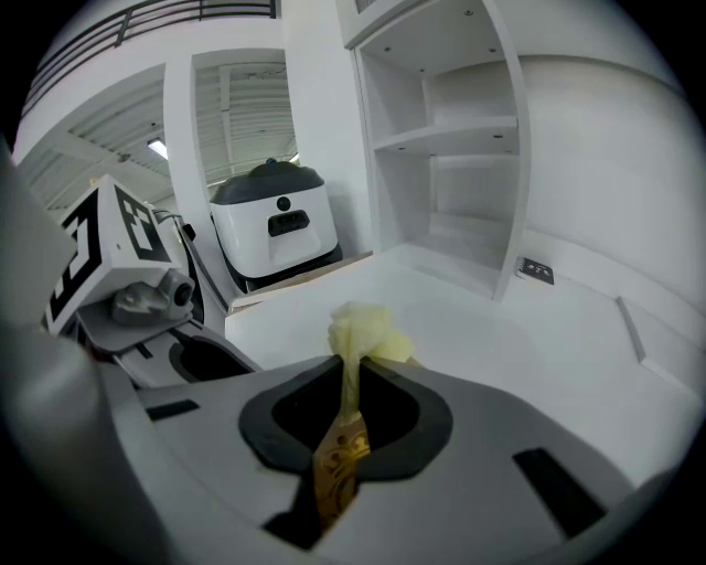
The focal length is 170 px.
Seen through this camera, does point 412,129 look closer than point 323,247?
Yes

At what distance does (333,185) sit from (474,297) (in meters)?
0.96

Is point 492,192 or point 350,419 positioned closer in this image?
point 350,419

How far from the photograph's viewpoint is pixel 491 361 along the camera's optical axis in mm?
144

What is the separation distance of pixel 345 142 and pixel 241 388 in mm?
969

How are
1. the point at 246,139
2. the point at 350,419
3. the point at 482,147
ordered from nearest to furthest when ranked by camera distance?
the point at 350,419 → the point at 482,147 → the point at 246,139

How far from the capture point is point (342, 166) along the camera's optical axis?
794 millimetres

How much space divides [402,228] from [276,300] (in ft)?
1.14

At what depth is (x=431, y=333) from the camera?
7.71 inches

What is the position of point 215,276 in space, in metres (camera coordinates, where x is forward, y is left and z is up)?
(0.886, 0.878, 0.010)

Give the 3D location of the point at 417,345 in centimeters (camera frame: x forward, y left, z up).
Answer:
(18.5, -7.6, -8.1)

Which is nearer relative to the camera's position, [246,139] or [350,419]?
[350,419]

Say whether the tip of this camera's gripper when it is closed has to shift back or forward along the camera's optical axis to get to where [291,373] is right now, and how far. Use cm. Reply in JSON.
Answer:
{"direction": "back", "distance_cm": 3.0}

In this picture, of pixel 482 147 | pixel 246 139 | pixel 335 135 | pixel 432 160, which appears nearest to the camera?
pixel 482 147

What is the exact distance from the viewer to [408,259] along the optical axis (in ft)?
1.18

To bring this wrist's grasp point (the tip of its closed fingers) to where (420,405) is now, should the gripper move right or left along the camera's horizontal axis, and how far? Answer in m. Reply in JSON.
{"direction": "right", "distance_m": 0.033}

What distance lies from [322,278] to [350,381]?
10.96 inches

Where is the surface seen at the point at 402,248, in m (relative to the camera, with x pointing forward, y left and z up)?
(0.416, -0.123, 0.075)

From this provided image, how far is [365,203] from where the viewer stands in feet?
2.52

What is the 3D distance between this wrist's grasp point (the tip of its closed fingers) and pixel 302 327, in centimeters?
14.9

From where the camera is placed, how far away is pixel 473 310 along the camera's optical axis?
0.21m

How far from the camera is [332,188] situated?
954 millimetres

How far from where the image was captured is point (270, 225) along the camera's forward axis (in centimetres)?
57.1

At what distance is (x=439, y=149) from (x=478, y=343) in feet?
1.27

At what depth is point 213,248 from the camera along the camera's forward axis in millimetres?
845

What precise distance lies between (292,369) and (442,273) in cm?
30.0

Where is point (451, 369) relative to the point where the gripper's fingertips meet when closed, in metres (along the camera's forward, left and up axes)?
(0.044, -0.111, -0.044)
